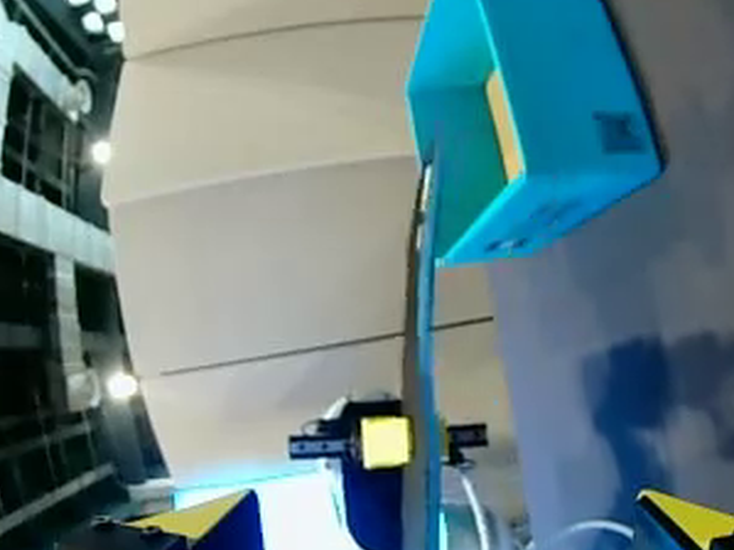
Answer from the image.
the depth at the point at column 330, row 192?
189.5 cm
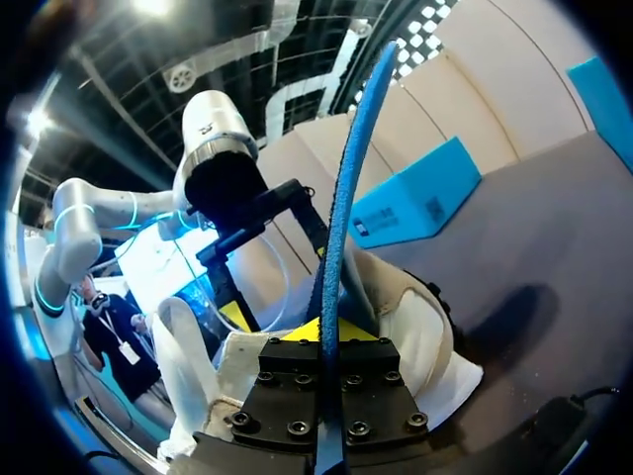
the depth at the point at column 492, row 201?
30.4 cm
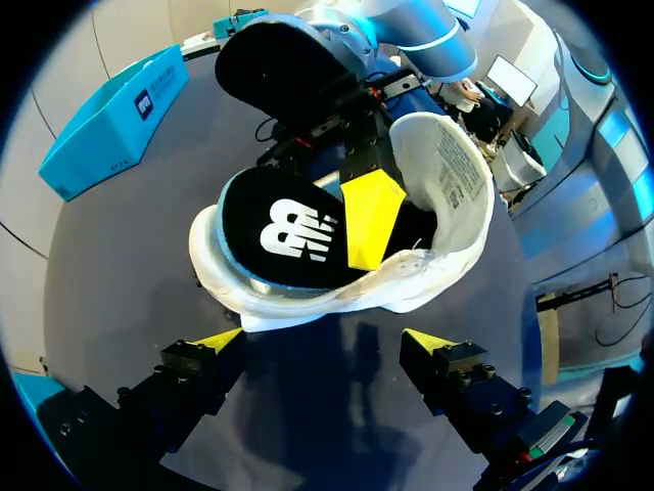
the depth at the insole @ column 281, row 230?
8.9 cm
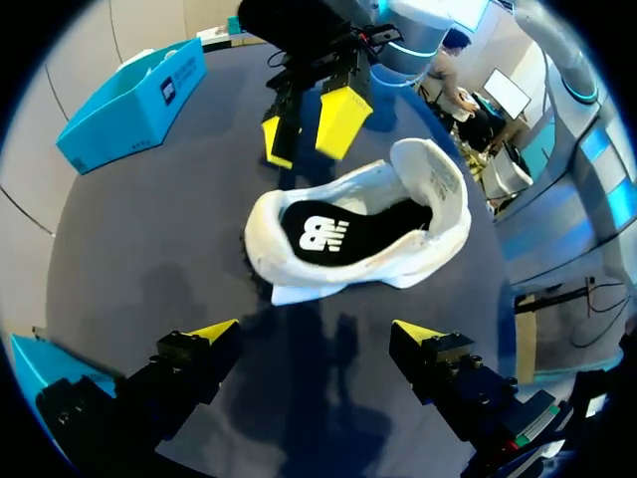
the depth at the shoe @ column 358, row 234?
20.5 cm
